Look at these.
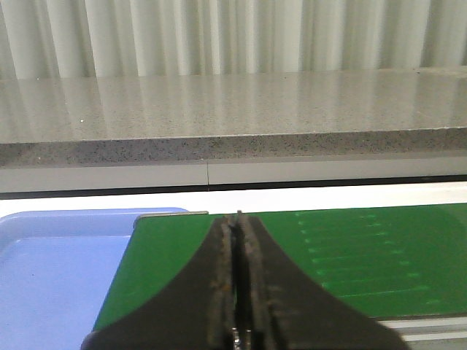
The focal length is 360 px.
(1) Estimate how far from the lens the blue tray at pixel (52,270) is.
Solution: The blue tray at pixel (52,270) sits about 15.9 inches away.
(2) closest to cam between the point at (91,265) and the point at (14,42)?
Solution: the point at (91,265)
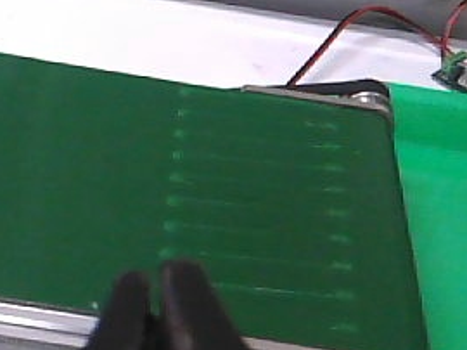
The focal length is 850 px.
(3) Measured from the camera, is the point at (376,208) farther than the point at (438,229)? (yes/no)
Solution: No.
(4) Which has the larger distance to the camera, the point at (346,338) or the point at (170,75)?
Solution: The point at (170,75), it's more distant.
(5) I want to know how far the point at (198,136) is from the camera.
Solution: It's 16.0 inches away.
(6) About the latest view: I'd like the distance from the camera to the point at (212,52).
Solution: The point at (212,52) sits about 22.4 inches away.
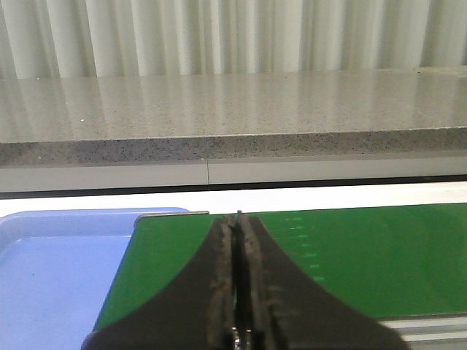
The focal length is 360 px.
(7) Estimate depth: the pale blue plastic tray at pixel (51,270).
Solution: Its depth is about 15.9 inches.
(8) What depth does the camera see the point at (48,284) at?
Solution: 15.1 inches.
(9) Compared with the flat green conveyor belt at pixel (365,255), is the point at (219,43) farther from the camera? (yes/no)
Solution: Yes.
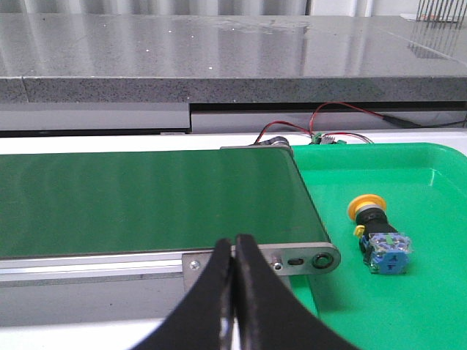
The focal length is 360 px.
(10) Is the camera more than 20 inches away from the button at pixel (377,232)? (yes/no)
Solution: No.
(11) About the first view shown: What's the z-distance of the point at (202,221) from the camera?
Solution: Depth: 14.5 inches.
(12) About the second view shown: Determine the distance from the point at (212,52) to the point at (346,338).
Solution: About 10.9 inches, straight-line.
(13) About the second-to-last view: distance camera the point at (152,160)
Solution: Looks like 21.8 inches.
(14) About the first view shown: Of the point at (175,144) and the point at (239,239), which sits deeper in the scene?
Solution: The point at (175,144), by depth.
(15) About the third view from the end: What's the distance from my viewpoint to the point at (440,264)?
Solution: Approximately 18.5 inches.
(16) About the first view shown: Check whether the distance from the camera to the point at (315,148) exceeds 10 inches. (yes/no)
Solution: Yes.
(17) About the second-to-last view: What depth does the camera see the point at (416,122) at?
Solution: Around 22.4 inches.
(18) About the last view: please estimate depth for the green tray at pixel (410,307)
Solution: Looks like 11.8 inches.
